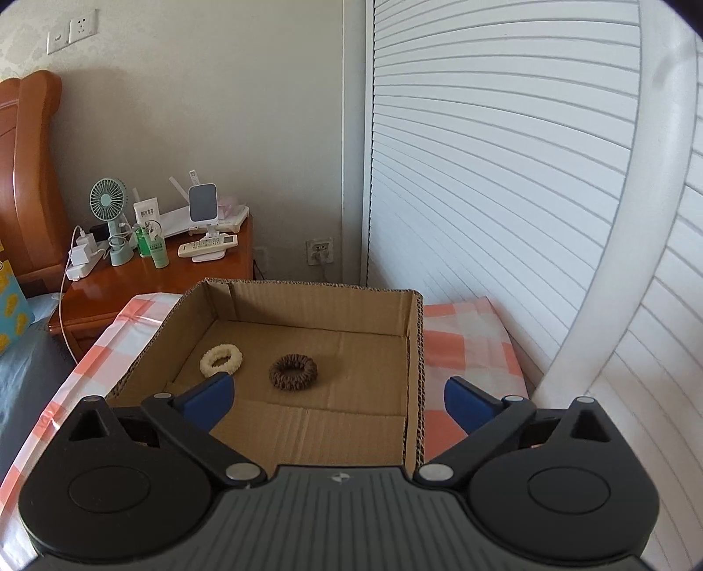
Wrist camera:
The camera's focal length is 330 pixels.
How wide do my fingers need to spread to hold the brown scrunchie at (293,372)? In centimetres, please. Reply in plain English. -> The estimated width of the brown scrunchie at (293,372) is 4.8 centimetres.
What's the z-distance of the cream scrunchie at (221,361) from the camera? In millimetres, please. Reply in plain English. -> The cream scrunchie at (221,361) has a depth from the camera of 338 millimetres.
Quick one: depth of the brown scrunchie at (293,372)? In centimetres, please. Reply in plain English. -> The range from the camera to the brown scrunchie at (293,372) is 32.6 centimetres.
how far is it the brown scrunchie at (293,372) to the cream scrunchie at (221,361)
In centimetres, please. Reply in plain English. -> The direct distance between the brown scrunchie at (293,372) and the cream scrunchie at (221,361) works out to 8.3 centimetres.
